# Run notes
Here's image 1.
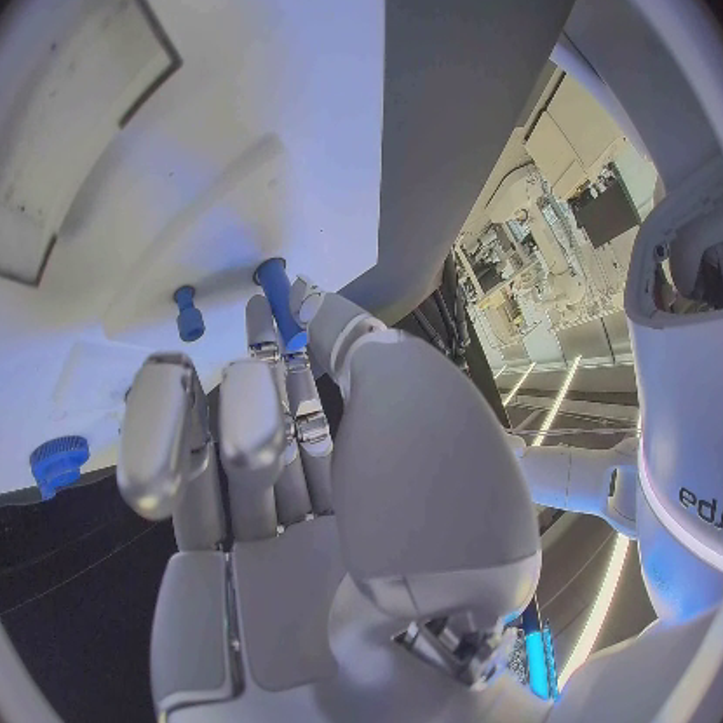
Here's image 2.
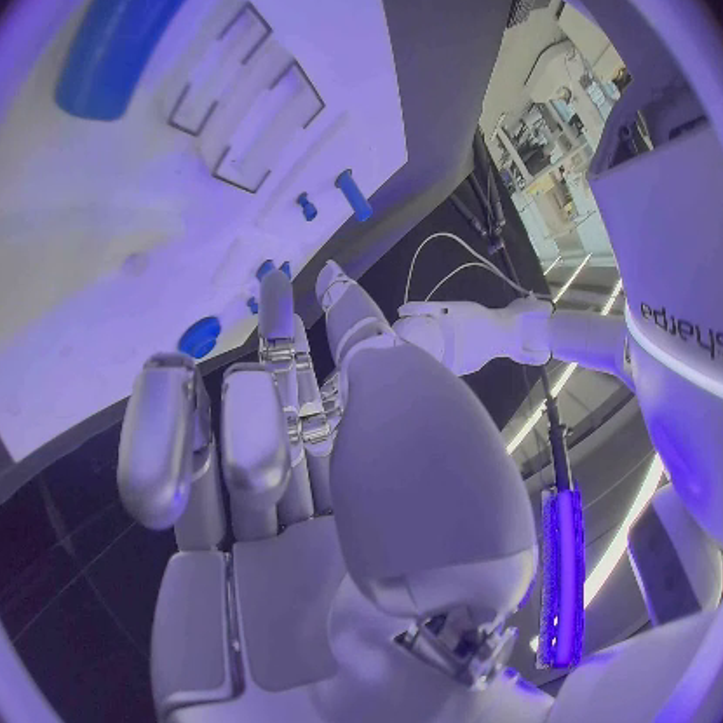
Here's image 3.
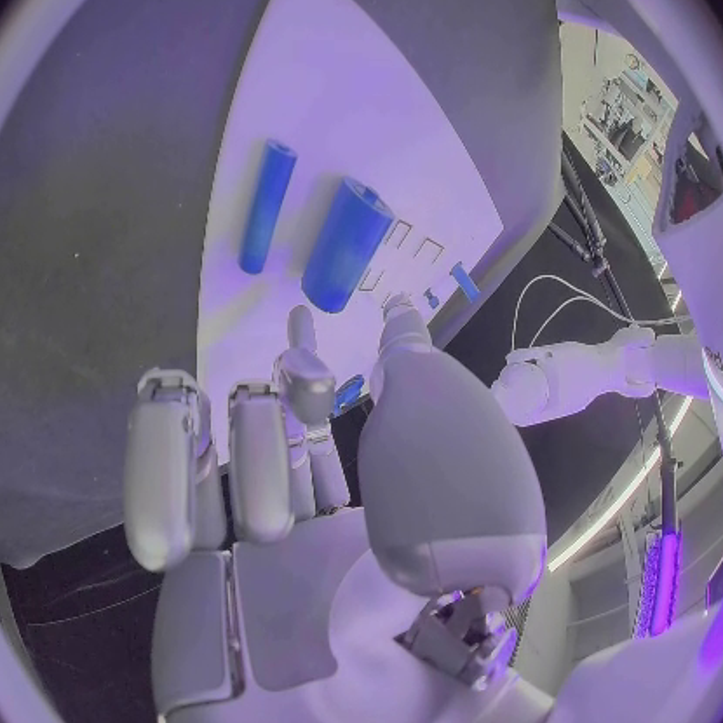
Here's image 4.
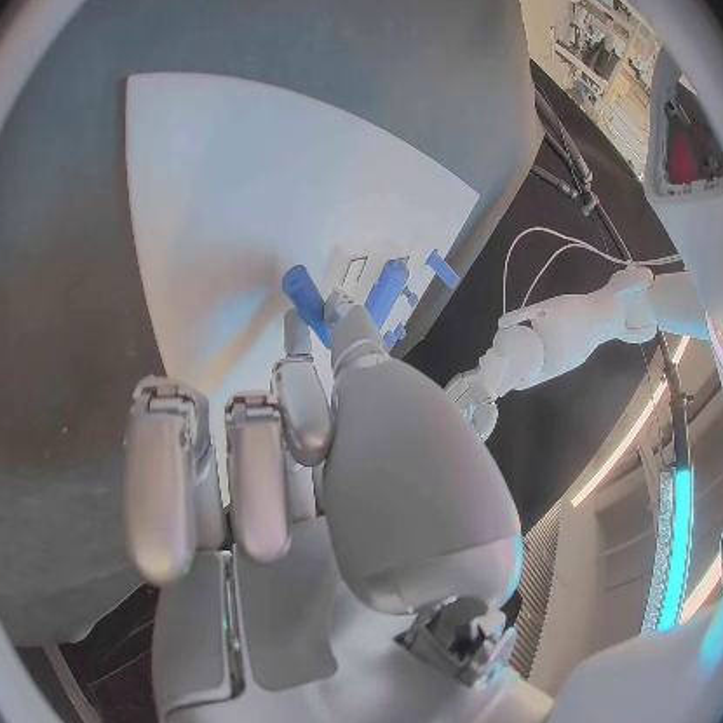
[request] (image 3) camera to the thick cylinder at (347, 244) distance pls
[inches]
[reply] 4.7 inches
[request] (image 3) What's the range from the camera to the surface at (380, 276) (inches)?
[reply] 7.3 inches
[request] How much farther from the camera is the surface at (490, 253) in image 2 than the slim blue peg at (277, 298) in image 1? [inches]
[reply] 20.4 inches
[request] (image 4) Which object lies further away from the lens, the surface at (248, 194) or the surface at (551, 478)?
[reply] the surface at (551, 478)
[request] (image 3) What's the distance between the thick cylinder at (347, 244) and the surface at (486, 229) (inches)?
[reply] 10.2 inches
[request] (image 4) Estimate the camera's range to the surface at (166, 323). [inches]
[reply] 3.2 inches
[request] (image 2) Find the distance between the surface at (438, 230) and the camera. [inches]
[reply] 25.8 inches
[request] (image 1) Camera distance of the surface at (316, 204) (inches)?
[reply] 4.7 inches
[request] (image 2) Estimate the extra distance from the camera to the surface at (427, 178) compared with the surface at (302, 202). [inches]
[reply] 7.7 inches
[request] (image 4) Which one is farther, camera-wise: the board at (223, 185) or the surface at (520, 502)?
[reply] the surface at (520, 502)
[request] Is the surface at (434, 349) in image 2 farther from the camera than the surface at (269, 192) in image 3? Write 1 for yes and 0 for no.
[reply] 1
